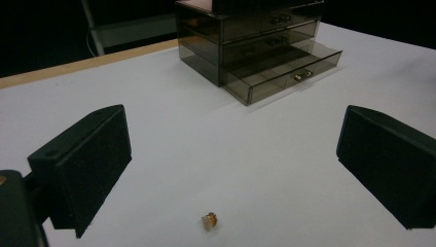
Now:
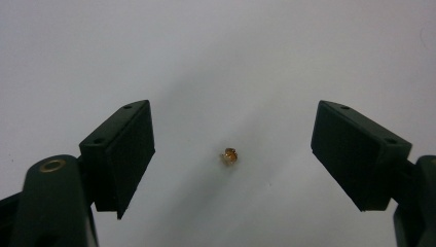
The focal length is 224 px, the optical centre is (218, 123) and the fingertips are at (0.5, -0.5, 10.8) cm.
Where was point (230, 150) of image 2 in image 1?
[211, 214]
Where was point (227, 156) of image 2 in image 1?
[208, 219]
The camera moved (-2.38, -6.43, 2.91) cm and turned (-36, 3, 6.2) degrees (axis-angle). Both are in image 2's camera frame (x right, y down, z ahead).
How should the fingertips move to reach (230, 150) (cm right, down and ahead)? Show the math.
Same point in image 1: (211, 214)
Lens distortion: small
With the camera's turn undone = (211, 214) rotated by (36, -3, -6.2) degrees = (201, 69)
Disparity in y = 69 - 150 = -81 px
Pixels from centre = 69 - 123 = -54 px
Depth = (focal length * move down - pixels from centre * move ahead) / disparity = (224 * (-6.43) - (-54) * 2.91) / (-81) = (-1440.32 - (-157.14)) / (-81) = -1283.18 / (-81) = 15.8 cm
Right of the camera = (x - centre x) * depth / focal length = (230 - 218) * 15.8 / 224 = 0.8 cm
Down from the camera = (y - centre y) * depth / focal length = (150 - 123) * 15.8 / 224 = 1.9 cm
From the fingertips = (right, down, depth) - fingertips = (0.8, 1.9, 15.8) - (0.5, -0.5, 10.8) = (0.3, 2.4, 5.0) cm
Between the fingers? no
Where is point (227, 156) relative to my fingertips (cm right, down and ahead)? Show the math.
Same point in image 1: (208, 219)
Lens distortion: small
With the camera's turn undone = (208, 219) rotated by (36, -3, -6.2) degrees = (199, 74)
Disparity in y = 74 - 156 = -82 px
Pixels from centre = 74 - 123 = -49 px
Depth = (focal length * move down - pixels from centre * move ahead) / disparity = (224 * (-6.43) - (-49) * 2.91) / (-82) = (-1440.32 - (-142.59)) / (-82) = -1297.73 / (-82) = 15.8 cm
Right of the camera = (x - centre x) * depth / focal length = (227 - 218) * 15.8 / 224 = 0.6 cm
Down from the camera = (y - centre y) * depth / focal length = (156 - 123) * 15.8 / 224 = 2.3 cm
From the fingertips = (right, down, depth) - fingertips = (0.6, 2.3, 15.8) - (0.5, -0.5, 10.8) = (0.1, 2.8, 5.0) cm
Between the fingers? no
